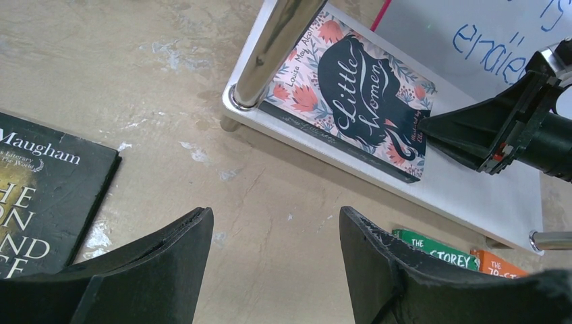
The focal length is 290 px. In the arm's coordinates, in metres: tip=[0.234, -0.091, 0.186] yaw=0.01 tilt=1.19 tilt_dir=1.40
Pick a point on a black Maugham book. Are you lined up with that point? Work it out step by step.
Black Maugham book: pixel (58, 168)
Spot straight below the gripper: (212, 237)
Gap right in the picture ≈ -0.138 m
Gap up in the picture ≈ 0.050 m
Picture right, in the arm's axes = (cos(yaw), sin(yaw)) = (cos(0.01), sin(0.01)) = (1.000, 0.010)
Picture up, in the arm's axes = (-sin(yaw), cos(yaw)) = (-0.010, 1.000)
Move = gap right · picture right + gap up · picture up = -0.138 · (1.000, 0.010) + 0.050 · (-0.010, 1.000) = (-0.139, 0.049) m
Goal = tip + move = (0.234, -0.091) + (-0.139, 0.049) = (0.095, -0.042) m
Distance to move = √((-0.139)² + 0.049²) = 0.147 m
Lined up (within 0.02 m)? 0.147 ≥ 0.02, so no
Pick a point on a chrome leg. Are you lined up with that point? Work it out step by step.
Chrome leg: pixel (276, 35)
Spot straight below the gripper: (212, 237)
Gap right in the picture ≈ 0.001 m
Gap up in the picture ≈ 0.117 m
Picture right, in the arm's axes = (cos(yaw), sin(yaw)) = (cos(0.01), sin(0.01)) = (1.000, 0.010)
Picture up, in the arm's axes = (-sin(yaw), cos(yaw)) = (-0.010, 1.000)
Move = gap right · picture right + gap up · picture up = 0.001 · (1.000, 0.010) + 0.117 · (-0.010, 1.000) = (0.000, 0.117) m
Goal = tip + move = (0.234, -0.091) + (0.000, 0.117) = (0.234, 0.026) m
Distance to move = √(0.000² + 0.117²) = 0.117 m
Lined up (within 0.02 m)? 0.117 ≥ 0.02, so no
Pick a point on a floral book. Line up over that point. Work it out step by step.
Floral book: pixel (348, 94)
Spot straight below the gripper: (212, 237)
Gap right in the picture ≈ 0.111 m
Gap up in the picture ≈ 0.142 m
Picture right, in the arm's axes = (cos(yaw), sin(yaw)) = (cos(0.01), sin(0.01)) = (1.000, 0.010)
Picture up, in the arm's axes = (-sin(yaw), cos(yaw)) = (-0.010, 1.000)
Move = gap right · picture right + gap up · picture up = 0.111 · (1.000, 0.010) + 0.142 · (-0.010, 1.000) = (0.110, 0.143) m
Goal = tip + move = (0.234, -0.091) + (0.110, 0.143) = (0.344, 0.052) m
Distance to move = √(0.110² + 0.143²) = 0.180 m
Lined up before the move (within 0.02 m)? 0.180 ≥ 0.02, so no
